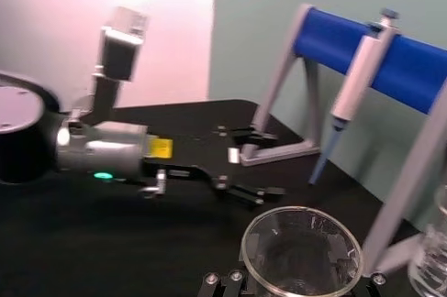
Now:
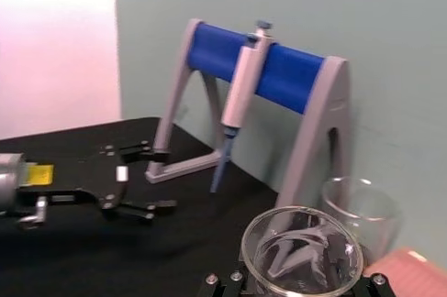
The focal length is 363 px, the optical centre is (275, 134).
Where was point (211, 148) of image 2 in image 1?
[301, 137]
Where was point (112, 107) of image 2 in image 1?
[201, 86]
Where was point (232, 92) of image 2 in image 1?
[348, 82]
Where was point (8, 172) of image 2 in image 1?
[136, 143]
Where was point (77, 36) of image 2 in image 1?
[178, 15]
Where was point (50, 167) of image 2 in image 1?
[170, 141]
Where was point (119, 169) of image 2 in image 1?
[231, 150]
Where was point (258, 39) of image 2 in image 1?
[382, 29]
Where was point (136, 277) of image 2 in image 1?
[234, 258]
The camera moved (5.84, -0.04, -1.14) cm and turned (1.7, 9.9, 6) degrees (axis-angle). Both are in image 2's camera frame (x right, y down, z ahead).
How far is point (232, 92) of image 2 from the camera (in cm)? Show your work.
In image 1: (348, 82)
Lens distortion: small
With the camera's turn undone = (348, 82) rotated by (-1.7, -9.9, -6) degrees = (279, 90)
Disparity in x = 279 - 232 = 47 px
Pixels from centre = 279 - 275 = 4 px
Depth = (focal length × move right - pixels from centre × move ahead) / disparity = (363 × 5.84 - 4 × (-1.14)) / 47 = (2119.92 - (-4.56)) / 47 = 2124.48 / 47 = 45.2 cm
